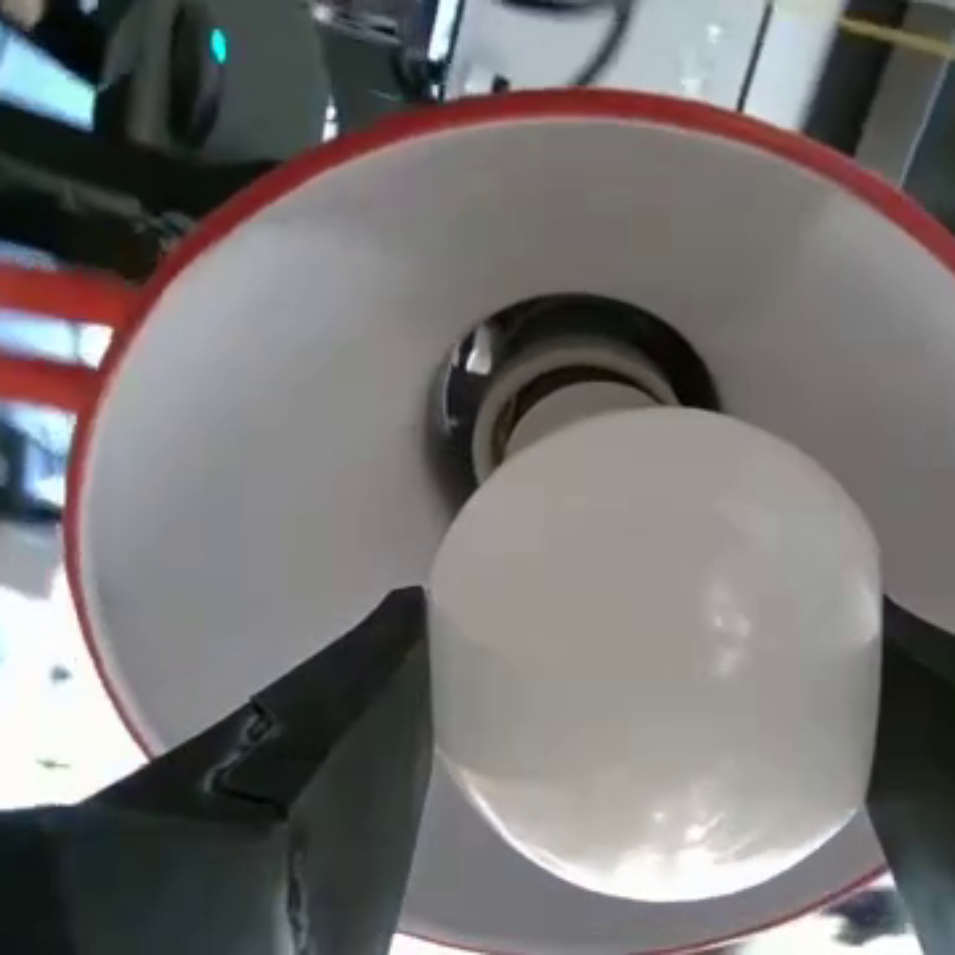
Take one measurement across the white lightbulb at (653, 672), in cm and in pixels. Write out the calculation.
Real span: about 5.5 cm
Opposite edges: (653, 407), (653, 900)
Apparent span = 900 - 407 = 493 px
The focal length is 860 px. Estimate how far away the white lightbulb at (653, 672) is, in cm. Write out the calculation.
Distance from the camera = focal length * real span / apparent span = 860 * 5.5 / 493 = 9.6 cm
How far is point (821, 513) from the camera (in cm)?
9.5
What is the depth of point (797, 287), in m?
0.12
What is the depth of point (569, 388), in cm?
13.2
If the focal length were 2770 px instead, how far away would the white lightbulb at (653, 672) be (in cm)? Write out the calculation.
Distance from the camera = focal length * real span / apparent span = 2770 * 5.5 / 493 = 30.9 cm
